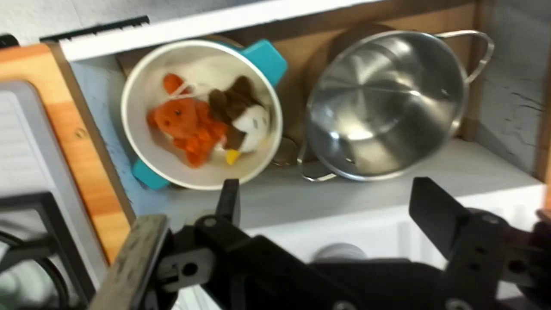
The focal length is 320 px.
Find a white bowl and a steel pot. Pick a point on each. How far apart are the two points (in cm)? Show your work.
White bowl: pixel (199, 59), depth ≈ 28.1 cm
Steel pot: pixel (389, 94), depth ≈ 29.4 cm
Gap in the image plane ≈ 17.5 cm
Depth gap = 29.4 − 28.1 = 1.3 cm
Total distance = √(gap in the image plane² + depth gap²) = √(17.5² + 1.3²) = 17.5 cm
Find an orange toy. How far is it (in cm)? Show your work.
Position in the image: (182, 117)
Opposite edges: (166, 102), (212, 148)
Span in the image = √((212 − 166)² + (148 − 102)²) = 65 px
True span ≈ 5.7 cm
Depth = focal length × true span ÷ span in the image = 320 × 5.7 ÷ 65 = 28.1 cm
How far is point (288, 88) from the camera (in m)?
0.306
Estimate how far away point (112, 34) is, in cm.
21.4
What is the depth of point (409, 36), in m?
0.238
